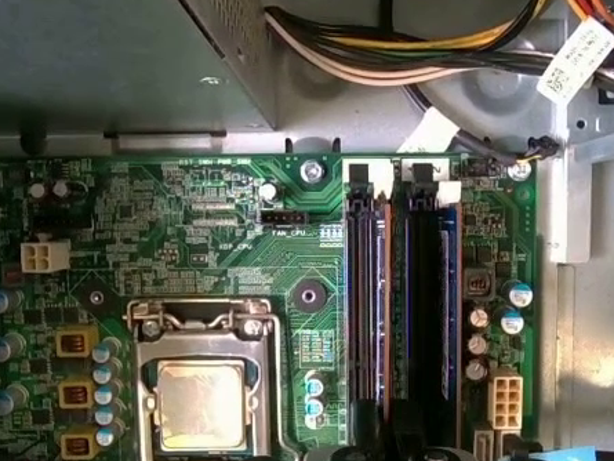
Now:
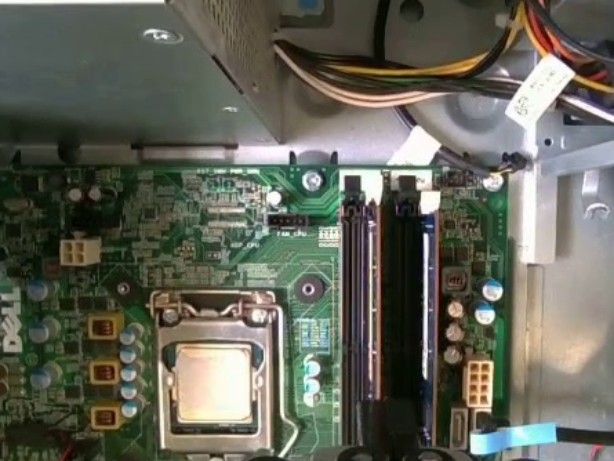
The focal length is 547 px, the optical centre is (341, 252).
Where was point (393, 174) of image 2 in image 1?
[405, 163]
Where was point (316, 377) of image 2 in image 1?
[319, 397]
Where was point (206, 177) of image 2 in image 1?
[189, 169]
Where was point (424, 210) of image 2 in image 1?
[442, 203]
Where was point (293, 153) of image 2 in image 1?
[289, 141]
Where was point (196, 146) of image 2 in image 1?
[179, 134]
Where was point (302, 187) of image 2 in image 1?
[301, 178]
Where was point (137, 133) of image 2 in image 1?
[109, 118]
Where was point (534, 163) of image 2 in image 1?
[565, 149]
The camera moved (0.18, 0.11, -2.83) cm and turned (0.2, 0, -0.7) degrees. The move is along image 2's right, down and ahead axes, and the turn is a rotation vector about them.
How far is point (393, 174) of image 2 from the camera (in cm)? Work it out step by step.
Match in image 1: (405, 163)
Lens distortion: small
Without the rotation = (405, 163) rotated by (-0.2, 0, 0.7) degrees = (406, 166)
Parallax in x = 406 - 393 = 13 px
Pixels from centre = 406 - 341 = 65 px
Depth = (focal length * move right - pixels from centre * move ahead) / parallax = (547 * 0.18 - 65 * (-2.83)) / 13 = (98.46 - (-183.95)) / 13 = 282.41 / 13 = 21.7 cm
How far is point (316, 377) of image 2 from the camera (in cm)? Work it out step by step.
Match in image 1: (319, 397)
Lens distortion: small
Without the rotation = (319, 397) rotated by (-0.2, 0, 0.7) degrees = (317, 399)
Parallax in y = 399 - 377 = 22 px
Pixels from centre = 399 - 252 = 147 px
Depth = (focal length * move down - pixels from centre * move ahead) / parallax = (547 * 0.11 - 147 * (-2.83)) / 22 = (60.17 - (-416.01)) / 22 = 476.18 / 22 = 21.6 cm
